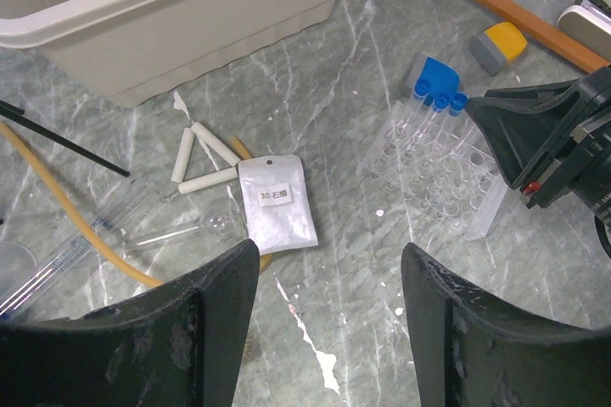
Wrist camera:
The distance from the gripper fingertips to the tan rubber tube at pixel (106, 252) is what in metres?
0.242 meters in a straight line.

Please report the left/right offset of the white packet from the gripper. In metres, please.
It comes to 0.051 meters left.

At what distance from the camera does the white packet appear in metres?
It's about 0.326 meters away.

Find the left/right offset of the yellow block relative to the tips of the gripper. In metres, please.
0.177 meters right to line up with the yellow block.

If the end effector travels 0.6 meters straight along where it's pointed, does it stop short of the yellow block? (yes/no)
no

